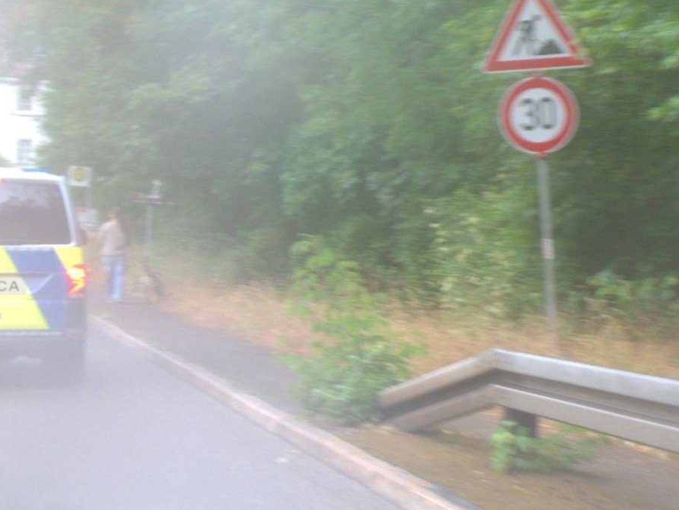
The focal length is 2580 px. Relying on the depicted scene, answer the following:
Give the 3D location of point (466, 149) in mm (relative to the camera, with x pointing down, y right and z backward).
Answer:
(-1159, 1410, -28606)

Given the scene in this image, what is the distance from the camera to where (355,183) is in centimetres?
3272

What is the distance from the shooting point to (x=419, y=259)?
1205 inches

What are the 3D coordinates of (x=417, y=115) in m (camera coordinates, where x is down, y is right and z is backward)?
(-1.53, 0.86, -28.59)

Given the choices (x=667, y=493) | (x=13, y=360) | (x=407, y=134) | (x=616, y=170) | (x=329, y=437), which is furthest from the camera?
(x=407, y=134)

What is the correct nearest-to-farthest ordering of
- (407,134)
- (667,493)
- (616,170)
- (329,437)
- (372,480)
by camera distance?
(667,493) < (372,480) < (329,437) < (616,170) < (407,134)

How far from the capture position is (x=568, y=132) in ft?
66.1

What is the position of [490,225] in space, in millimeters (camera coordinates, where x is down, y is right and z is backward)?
(-286, 1441, -24689)

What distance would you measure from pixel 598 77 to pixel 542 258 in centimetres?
263

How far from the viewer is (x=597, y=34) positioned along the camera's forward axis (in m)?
21.8

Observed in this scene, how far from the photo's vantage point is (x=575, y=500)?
12.8 metres

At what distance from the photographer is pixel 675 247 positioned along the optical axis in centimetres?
2217

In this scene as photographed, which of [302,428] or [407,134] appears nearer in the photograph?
[302,428]

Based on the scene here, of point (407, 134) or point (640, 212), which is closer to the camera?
point (640, 212)

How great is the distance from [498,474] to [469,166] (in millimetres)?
14948

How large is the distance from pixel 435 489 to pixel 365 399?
4013 millimetres

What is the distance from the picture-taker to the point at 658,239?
895 inches

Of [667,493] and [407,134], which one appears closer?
[667,493]

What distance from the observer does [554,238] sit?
22059 mm

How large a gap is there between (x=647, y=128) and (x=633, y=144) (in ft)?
3.24

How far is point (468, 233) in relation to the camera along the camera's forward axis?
29.0 metres

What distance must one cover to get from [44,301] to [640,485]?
954cm

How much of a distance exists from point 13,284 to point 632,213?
5.37m
